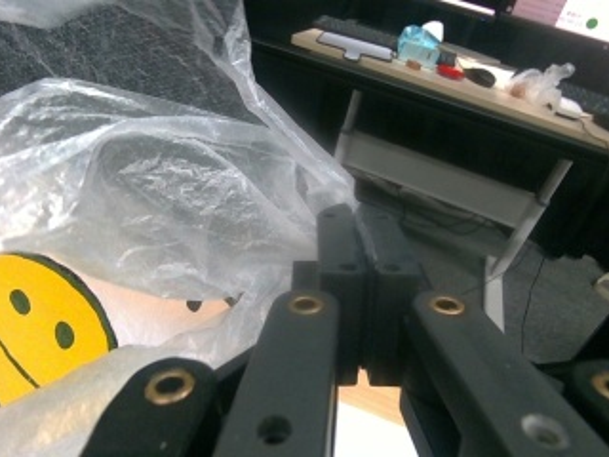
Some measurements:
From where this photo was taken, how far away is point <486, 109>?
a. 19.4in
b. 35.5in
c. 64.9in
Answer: b
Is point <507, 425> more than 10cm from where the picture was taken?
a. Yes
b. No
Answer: b
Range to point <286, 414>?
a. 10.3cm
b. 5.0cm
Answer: b
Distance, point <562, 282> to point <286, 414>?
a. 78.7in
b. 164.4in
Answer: a
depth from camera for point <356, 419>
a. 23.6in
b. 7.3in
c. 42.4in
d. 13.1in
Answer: d
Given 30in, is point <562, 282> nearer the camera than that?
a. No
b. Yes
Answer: a
